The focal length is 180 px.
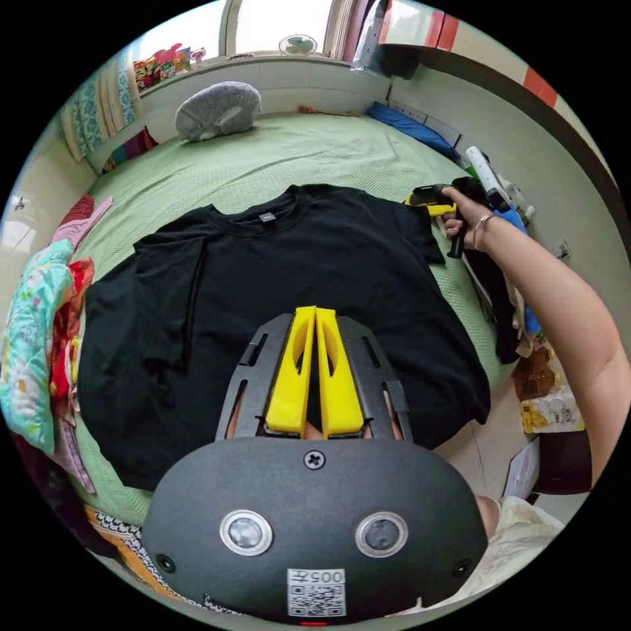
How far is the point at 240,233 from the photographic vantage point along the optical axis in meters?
0.32

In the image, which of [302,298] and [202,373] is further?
[302,298]

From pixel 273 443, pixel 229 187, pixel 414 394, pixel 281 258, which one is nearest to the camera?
pixel 273 443

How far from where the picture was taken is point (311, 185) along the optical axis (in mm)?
379

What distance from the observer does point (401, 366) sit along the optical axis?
27.6cm

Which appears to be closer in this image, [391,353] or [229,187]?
[391,353]

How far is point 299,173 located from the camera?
443mm

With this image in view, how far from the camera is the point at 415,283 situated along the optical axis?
1.070 feet

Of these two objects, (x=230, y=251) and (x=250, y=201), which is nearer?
(x=230, y=251)

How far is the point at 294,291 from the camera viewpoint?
0.980 feet

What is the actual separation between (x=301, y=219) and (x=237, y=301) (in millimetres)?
224

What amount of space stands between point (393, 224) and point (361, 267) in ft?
0.55

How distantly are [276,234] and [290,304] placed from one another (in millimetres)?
157

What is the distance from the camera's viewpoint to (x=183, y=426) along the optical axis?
189 mm

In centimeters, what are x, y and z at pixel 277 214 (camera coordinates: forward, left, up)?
(34.9, 8.6, 22.2)

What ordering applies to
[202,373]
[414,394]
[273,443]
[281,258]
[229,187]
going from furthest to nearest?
[229,187], [281,258], [414,394], [202,373], [273,443]

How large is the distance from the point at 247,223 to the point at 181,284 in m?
0.18

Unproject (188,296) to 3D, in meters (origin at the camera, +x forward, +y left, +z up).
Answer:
(0.237, 0.195, 0.034)

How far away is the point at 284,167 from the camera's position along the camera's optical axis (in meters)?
0.46

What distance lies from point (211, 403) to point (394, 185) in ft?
2.31

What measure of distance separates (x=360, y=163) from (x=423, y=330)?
592 millimetres

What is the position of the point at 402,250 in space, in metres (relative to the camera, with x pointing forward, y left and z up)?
(0.350, -0.180, 0.145)

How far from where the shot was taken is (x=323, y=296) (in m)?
0.30
